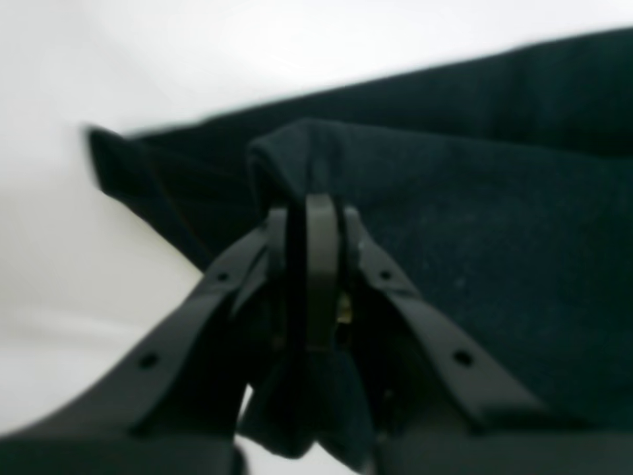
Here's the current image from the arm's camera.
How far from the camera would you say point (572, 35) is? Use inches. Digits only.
7
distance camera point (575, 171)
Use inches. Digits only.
7
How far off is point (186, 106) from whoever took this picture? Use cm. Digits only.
20
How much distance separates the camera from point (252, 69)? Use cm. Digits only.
20
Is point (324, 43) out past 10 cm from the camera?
yep
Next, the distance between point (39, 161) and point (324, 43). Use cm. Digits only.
18
